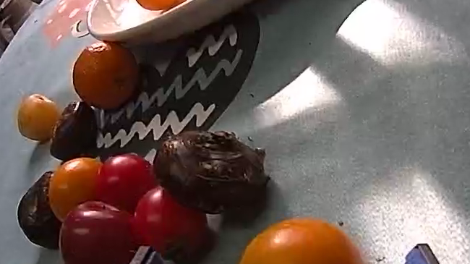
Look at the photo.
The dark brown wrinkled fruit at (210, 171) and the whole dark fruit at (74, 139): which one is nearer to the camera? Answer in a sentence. Of the two, the dark brown wrinkled fruit at (210, 171) and the whole dark fruit at (74, 139), the one nearest the camera is the dark brown wrinkled fruit.
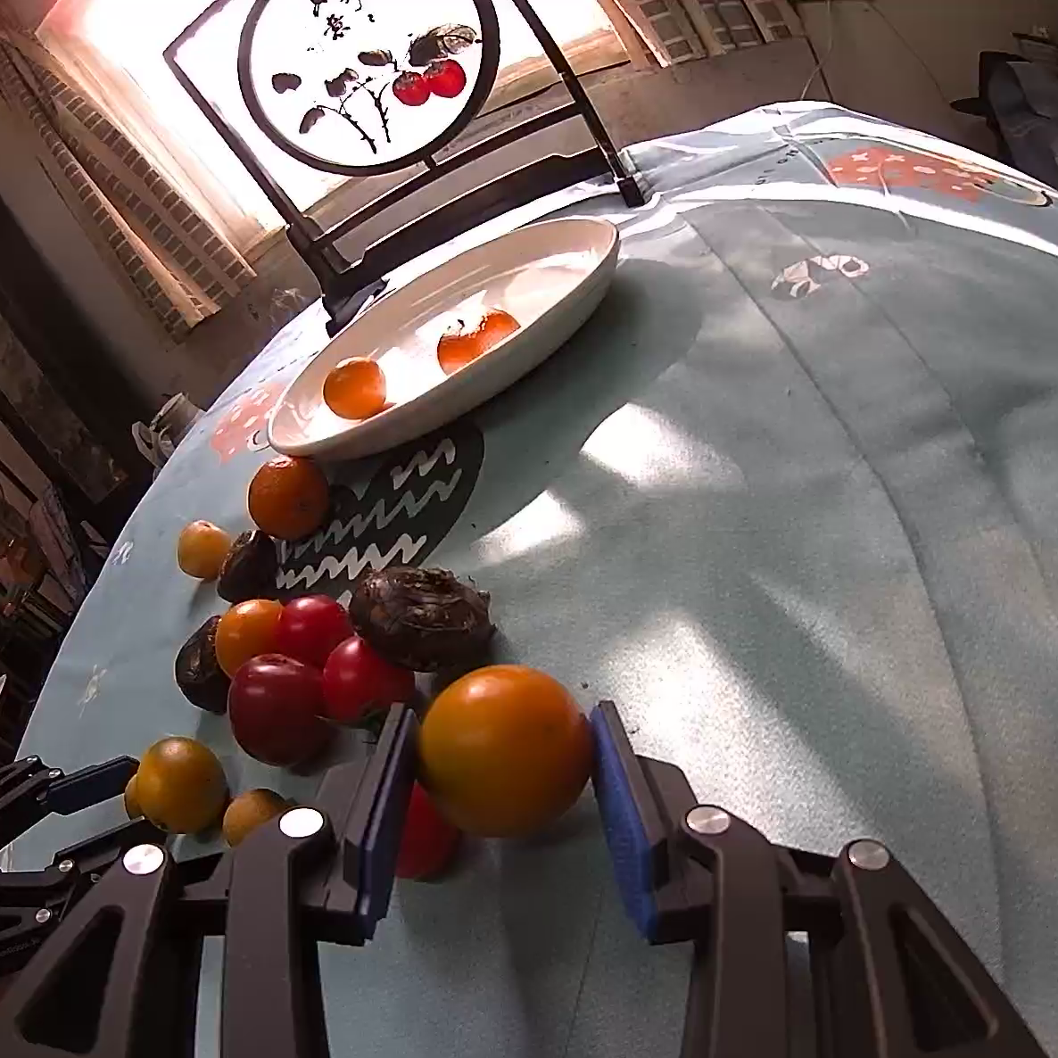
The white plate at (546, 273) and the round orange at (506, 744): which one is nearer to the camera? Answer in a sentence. Of the two, the white plate at (546, 273) and the round orange at (506, 744), the one nearest the camera is the round orange.
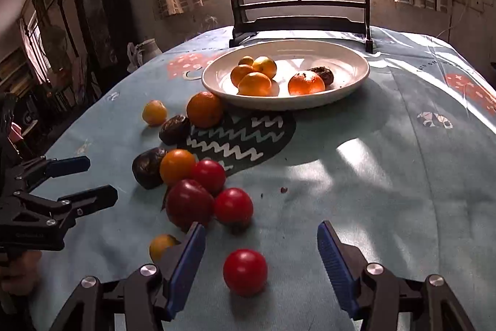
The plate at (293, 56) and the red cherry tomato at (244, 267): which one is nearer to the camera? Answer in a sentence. Of the two, the plate at (293, 56) and the red cherry tomato at (244, 267), the one nearest the camera is the red cherry tomato.
